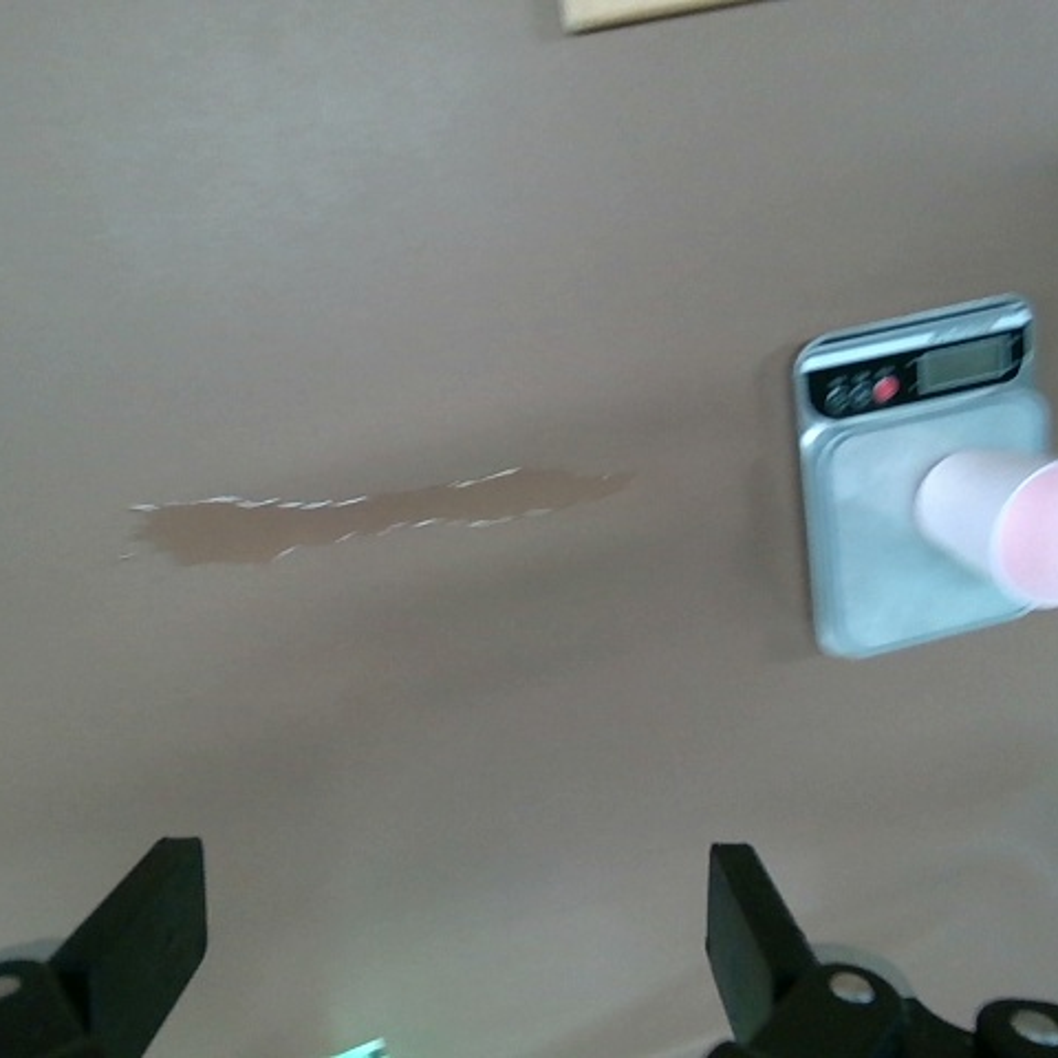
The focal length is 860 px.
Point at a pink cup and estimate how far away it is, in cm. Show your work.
Location: (1043, 523)
Opposite edges: (1018, 599), (1028, 454)
Size in the image = √((1028 - 1018)² + (599 - 454)²) = 145 px
Real size ≈ 7.4 cm
Depth = focal length · real size / size in the image = 860 · 7.4 / 145 = 43.9 cm
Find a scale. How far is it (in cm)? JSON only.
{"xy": [895, 395], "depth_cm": 49.3}
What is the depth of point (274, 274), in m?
0.445
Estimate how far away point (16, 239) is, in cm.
42.2
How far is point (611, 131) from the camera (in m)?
0.448
